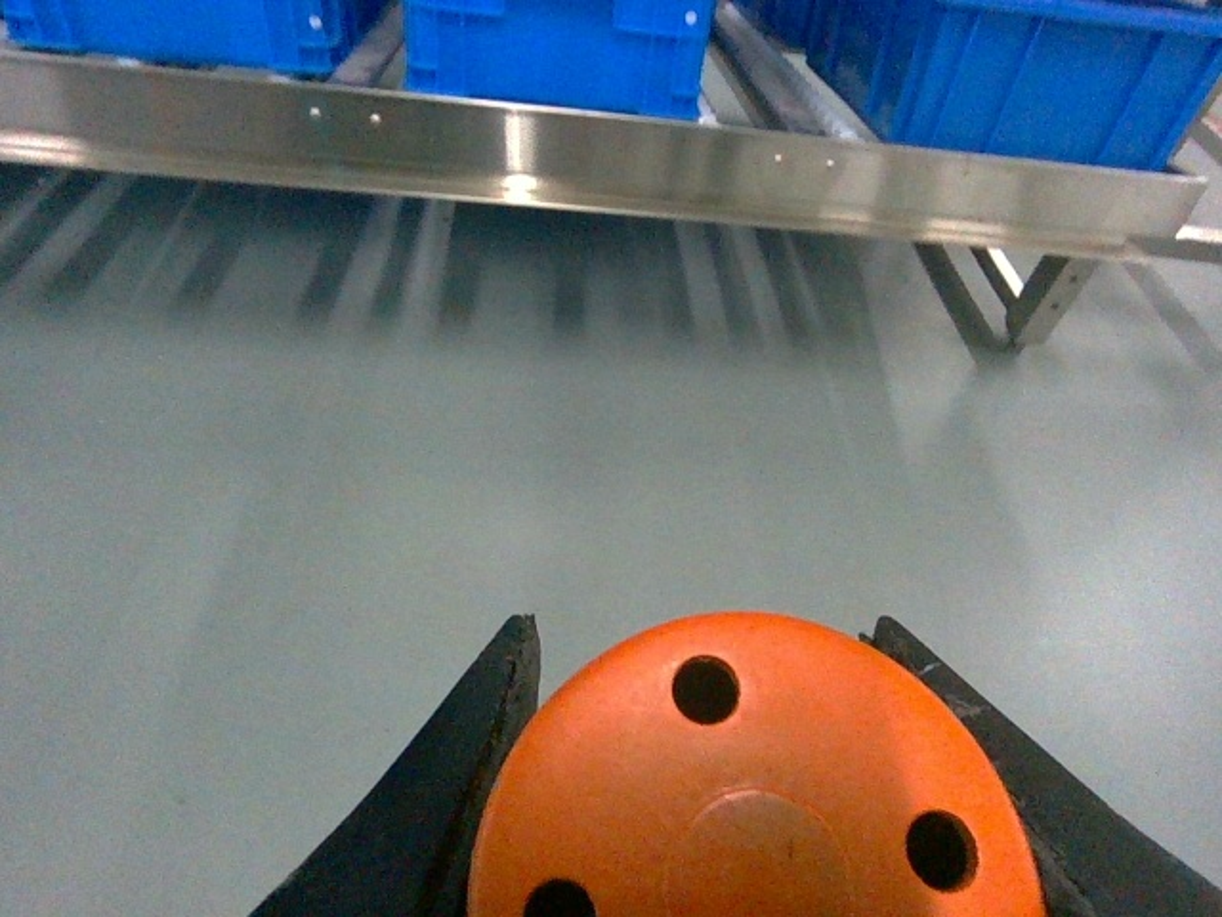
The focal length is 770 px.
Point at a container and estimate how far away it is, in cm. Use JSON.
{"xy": [291, 37], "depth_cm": 78.8}
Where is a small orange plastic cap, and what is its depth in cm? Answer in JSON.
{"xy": [745, 763], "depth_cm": 6.4}
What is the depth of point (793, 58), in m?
1.254
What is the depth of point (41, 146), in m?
0.750
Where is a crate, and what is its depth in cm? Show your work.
Location: (608, 56)
Endpoints: (409, 59), (703, 59)
Apparent size = 703 - 409 = 294 px
Actual size ≈ 30.0 cm
Distance from the camera = focal length · actual size / apparent size = 770 · 30.0 / 294 = 78.6 cm
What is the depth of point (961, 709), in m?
0.079
